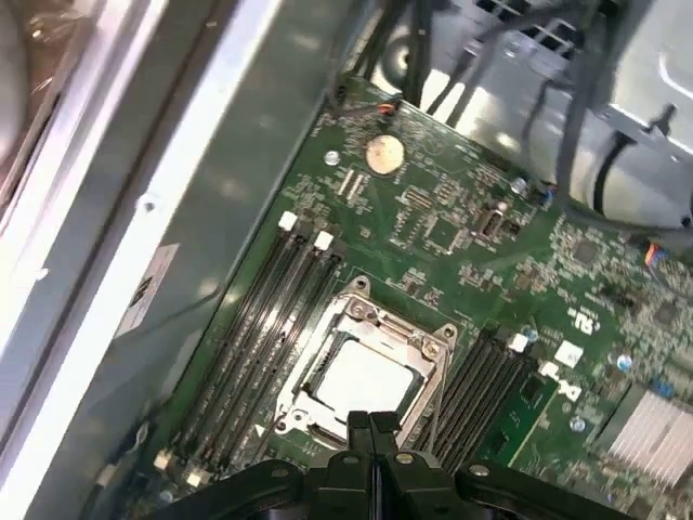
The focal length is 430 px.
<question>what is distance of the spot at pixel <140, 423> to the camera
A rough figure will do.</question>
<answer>About 23 cm.</answer>
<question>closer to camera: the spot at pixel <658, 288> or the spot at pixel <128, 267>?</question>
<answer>The spot at pixel <128, 267>.</answer>
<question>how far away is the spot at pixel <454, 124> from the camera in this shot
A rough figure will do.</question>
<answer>About 24 cm.</answer>
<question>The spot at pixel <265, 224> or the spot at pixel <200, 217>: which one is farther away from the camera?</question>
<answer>The spot at pixel <265, 224>.</answer>
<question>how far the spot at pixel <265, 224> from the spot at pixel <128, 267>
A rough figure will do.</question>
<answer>About 15 cm.</answer>
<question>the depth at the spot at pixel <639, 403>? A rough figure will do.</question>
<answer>About 24 cm.</answer>
